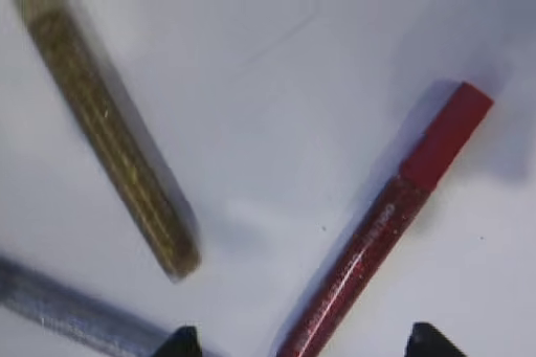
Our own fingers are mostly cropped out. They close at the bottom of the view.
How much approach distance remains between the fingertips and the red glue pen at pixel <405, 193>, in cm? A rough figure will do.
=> 5
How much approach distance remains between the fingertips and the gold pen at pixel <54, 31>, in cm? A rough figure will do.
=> 9
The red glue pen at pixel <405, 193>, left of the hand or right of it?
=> right
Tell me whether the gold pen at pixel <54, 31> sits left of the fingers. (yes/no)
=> Yes.
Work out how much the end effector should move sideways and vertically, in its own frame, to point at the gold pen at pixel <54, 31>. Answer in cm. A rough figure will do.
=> left by 8 / up by 6
